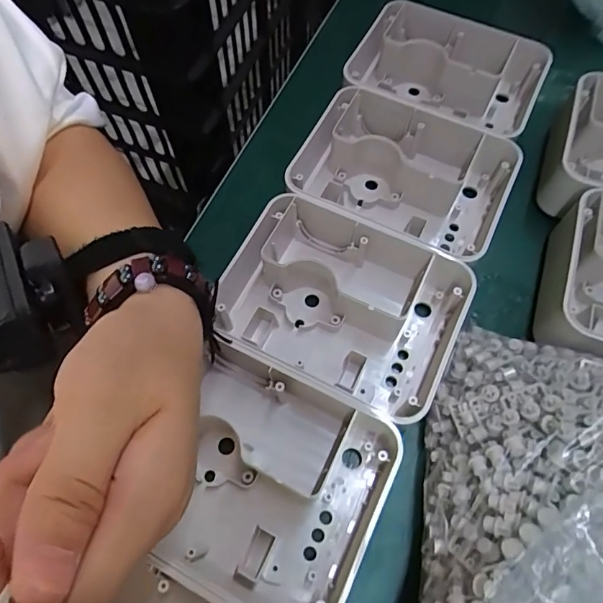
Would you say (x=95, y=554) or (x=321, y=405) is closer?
(x=95, y=554)

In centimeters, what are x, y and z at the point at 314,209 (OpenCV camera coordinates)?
(0.8, -5.5, 27.5)

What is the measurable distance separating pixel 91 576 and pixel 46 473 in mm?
30

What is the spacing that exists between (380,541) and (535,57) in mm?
337

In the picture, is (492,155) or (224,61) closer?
(492,155)

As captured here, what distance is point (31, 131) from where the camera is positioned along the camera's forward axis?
221 millimetres

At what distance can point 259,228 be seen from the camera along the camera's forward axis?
0.927ft

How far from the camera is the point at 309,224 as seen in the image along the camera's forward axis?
0.287 meters

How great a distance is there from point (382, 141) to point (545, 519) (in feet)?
0.727

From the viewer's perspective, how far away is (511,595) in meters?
0.161

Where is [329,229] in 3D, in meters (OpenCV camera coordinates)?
(0.017, -0.045, 0.284)

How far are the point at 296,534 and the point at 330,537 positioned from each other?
0.058ft

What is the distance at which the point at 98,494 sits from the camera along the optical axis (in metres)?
0.123

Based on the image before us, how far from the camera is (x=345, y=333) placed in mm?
278

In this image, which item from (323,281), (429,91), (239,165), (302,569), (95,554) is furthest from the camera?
(239,165)

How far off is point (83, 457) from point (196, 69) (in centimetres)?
34.8

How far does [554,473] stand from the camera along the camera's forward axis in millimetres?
181

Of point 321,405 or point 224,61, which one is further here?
point 224,61

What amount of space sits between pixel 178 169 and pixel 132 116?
72mm

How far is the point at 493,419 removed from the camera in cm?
20.6

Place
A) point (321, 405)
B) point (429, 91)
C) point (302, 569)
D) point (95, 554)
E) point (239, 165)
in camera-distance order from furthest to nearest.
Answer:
point (239, 165), point (429, 91), point (321, 405), point (302, 569), point (95, 554)

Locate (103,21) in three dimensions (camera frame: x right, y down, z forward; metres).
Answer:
(-0.153, -0.217, 0.350)

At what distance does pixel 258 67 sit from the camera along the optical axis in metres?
0.505
